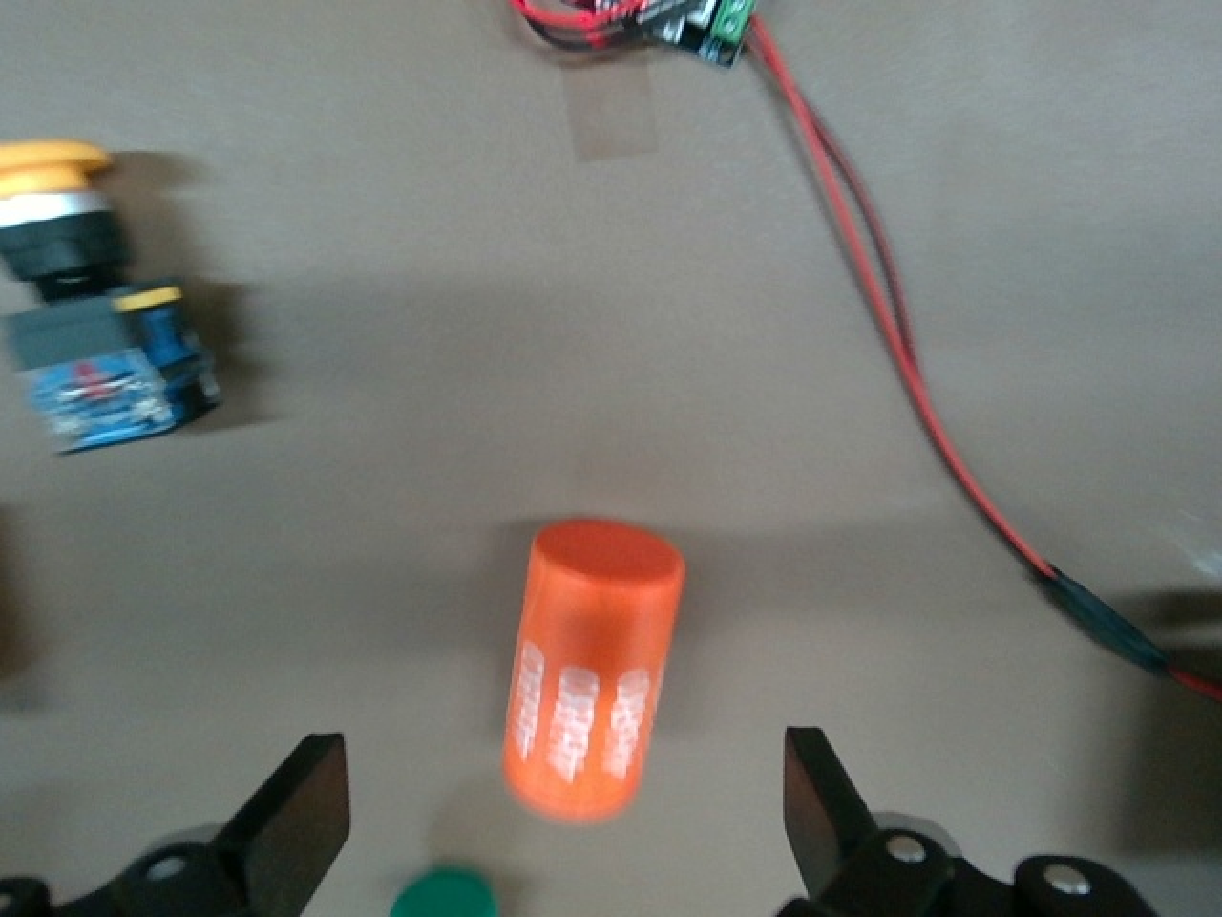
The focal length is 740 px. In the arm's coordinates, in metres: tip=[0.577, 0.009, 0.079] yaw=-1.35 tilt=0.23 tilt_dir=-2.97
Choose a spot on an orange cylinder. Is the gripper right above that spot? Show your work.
Orange cylinder: pixel (604, 581)
Spot straight below the gripper: (581, 637)
Gap right in the picture ≈ 0.007 m
Gap up in the picture ≈ 0.016 m
Picture right, in the arm's axes = (cos(yaw), sin(yaw)) = (cos(-1.35), sin(-1.35)) = (0.219, -0.976)
Picture up, in the arm's axes = (-sin(yaw), cos(yaw)) = (0.976, 0.219)
Move = gap right × picture right + gap up × picture up = 0.007 × (0.219, -0.976) + 0.016 × (0.976, 0.219) = (0.017, -0.003) m
New position = tip + move = (0.577, 0.009) + (0.017, -0.003) = (0.594, 0.006) m
Length of the move = √(0.017² + (-0.003)²) = 0.017 m
Lined up (within 0.02 m)? 0.017 < 0.02, so yes
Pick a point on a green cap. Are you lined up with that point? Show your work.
Green cap: pixel (447, 889)
Spot straight below the gripper: (581, 637)
Gap right in the picture ≈ -0.057 m
Gap up in the picture ≈ -0.126 m
Picture right, in the arm's axes = (cos(yaw), sin(yaw)) = (cos(-1.35), sin(-1.35)) = (0.219, -0.976)
Picture up, in the arm's axes = (-sin(yaw), cos(yaw)) = (0.976, 0.219)
Move = gap right × picture right + gap up × picture up = -0.057 × (0.219, -0.976) + (-0.126) × (0.976, 0.219) = (-0.135, 0.028) m
New position = tip + move = (0.577, 0.009) + (-0.135, 0.028) = (0.442, 0.037) m
Length of the move = √((-0.135)² + 0.028²) = 0.138 m
Lined up (within 0.02 m)? 0.138 ≥ 0.02, so no
